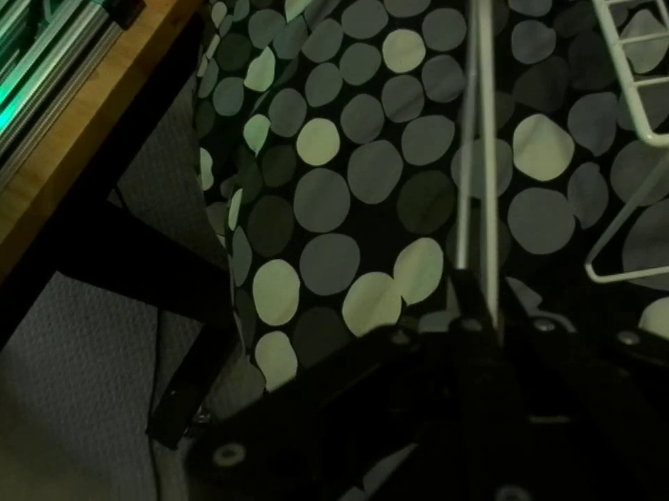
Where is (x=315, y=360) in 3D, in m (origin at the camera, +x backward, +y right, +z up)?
(-0.434, -0.016, -0.093)

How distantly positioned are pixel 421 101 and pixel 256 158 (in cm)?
16.1

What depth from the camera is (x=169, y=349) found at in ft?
4.130

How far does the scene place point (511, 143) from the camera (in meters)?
0.405

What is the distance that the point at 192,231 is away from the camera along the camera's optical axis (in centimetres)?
132.6

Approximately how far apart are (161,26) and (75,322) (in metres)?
0.977

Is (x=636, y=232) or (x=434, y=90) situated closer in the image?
(x=636, y=232)

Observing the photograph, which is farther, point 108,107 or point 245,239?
point 108,107

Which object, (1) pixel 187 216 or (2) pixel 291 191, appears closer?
(2) pixel 291 191

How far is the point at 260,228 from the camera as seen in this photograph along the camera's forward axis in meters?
0.468

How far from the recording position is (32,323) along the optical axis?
1.353 meters

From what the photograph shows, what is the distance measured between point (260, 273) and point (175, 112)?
1.099 m

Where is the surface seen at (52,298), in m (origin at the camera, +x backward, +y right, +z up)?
(-1.360, -0.704, -0.120)

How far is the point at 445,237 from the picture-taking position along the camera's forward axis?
1.327 ft

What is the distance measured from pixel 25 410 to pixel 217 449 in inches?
56.86

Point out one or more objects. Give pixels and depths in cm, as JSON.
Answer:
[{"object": "dotted bedspread", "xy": [375, 170], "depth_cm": 44.9}]

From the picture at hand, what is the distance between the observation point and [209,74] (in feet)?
1.867

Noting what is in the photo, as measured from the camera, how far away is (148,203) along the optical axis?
1373 millimetres
